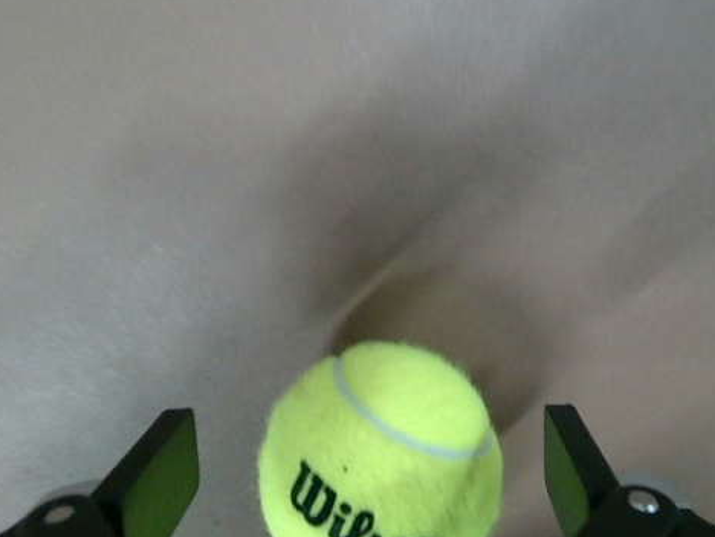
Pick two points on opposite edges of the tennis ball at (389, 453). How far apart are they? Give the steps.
Physical size ≈ 6.8 cm
Opposite edges: (258, 453), (500, 453)
Size in pixels = 500 - 258 = 242 px
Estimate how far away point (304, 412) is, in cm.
16.0
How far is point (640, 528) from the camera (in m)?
0.10
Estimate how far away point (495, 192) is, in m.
0.19
